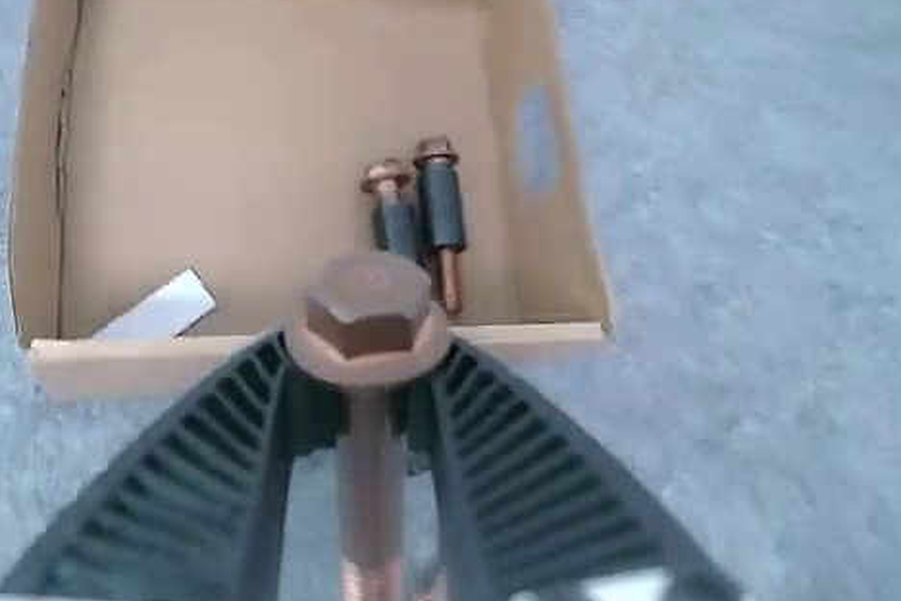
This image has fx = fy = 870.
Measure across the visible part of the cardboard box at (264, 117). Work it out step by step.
Actual size ≈ 20.1 cm
Opposite edges: (17, 132), (563, 99)
Size in the image = √((563 − 17)² + (132 − 99)²) = 547 px
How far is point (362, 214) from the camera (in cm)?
36.9
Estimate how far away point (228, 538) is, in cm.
8.4
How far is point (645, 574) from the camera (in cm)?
7.8
